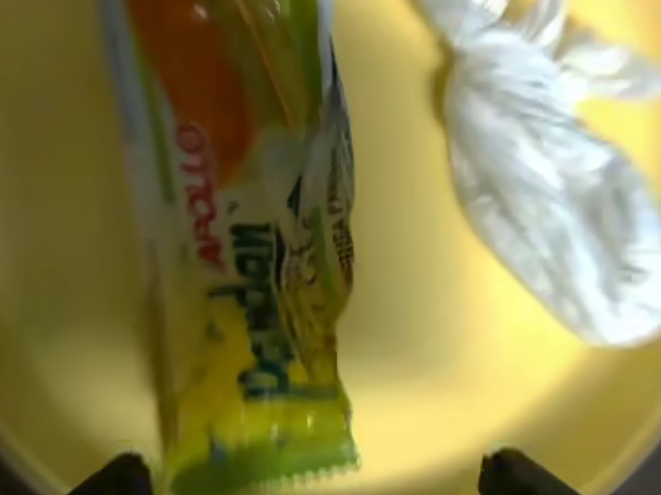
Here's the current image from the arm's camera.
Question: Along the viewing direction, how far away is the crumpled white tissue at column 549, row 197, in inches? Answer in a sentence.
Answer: Measured from the camera, the crumpled white tissue at column 549, row 197 is 5.1 inches away.

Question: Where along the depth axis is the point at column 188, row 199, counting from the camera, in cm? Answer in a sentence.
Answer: The depth of the point at column 188, row 199 is 12.7 centimetres.

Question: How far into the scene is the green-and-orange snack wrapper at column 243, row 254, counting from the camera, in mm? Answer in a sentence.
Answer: Looking through the camera, the green-and-orange snack wrapper at column 243, row 254 is about 130 millimetres away.

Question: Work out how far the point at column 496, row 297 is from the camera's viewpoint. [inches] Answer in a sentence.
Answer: In this image, the depth of the point at column 496, row 297 is roughly 5.9 inches.

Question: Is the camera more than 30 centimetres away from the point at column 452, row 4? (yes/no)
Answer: no

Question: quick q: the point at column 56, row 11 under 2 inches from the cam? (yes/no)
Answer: no

